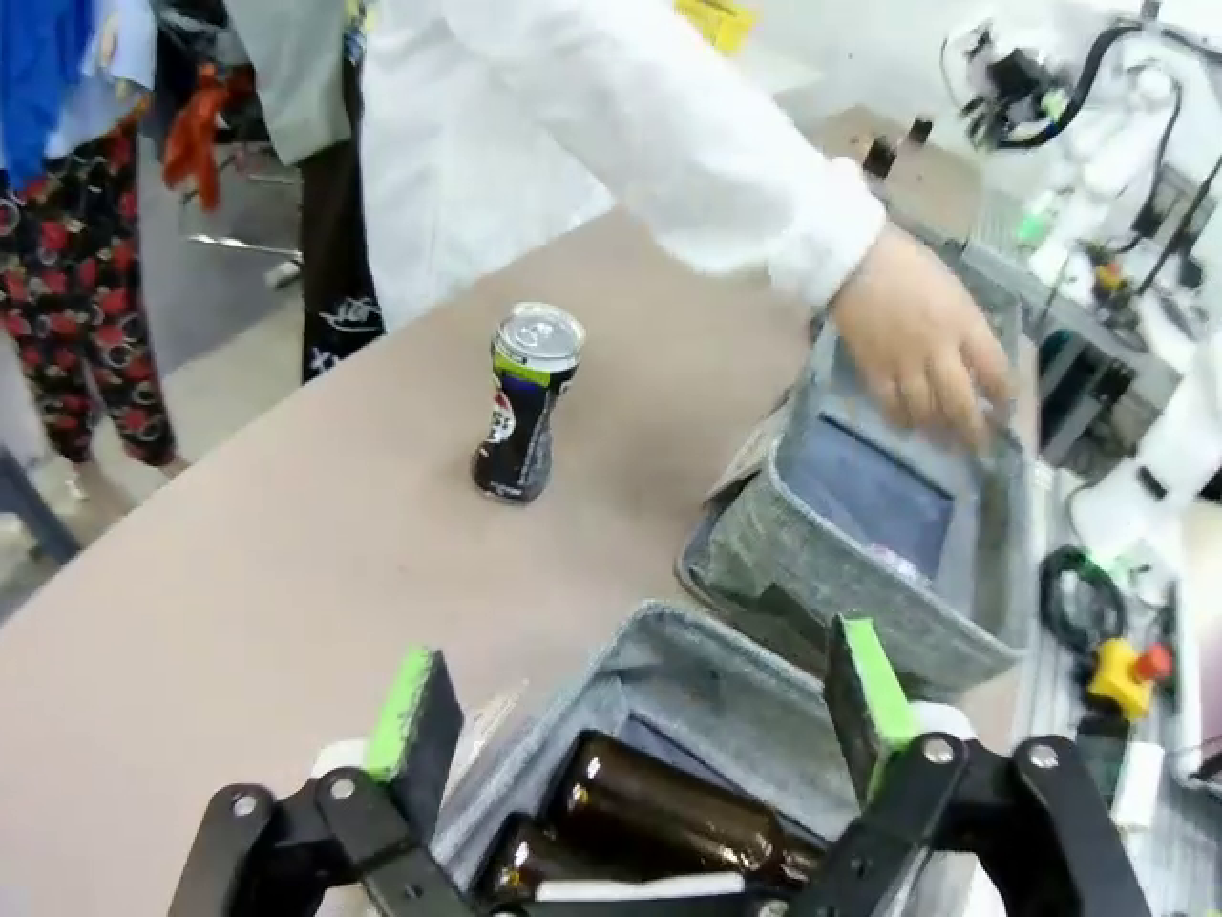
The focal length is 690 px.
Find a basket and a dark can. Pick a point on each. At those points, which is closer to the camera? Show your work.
Basket: at (722, 29), depth ≈ 182.1 cm
Dark can: at (537, 342), depth ≈ 40.1 cm
Depths: 40.1 < 182.1
Answer: dark can
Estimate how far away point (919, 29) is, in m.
2.405
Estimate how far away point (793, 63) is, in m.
2.324
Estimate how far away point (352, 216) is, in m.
0.897
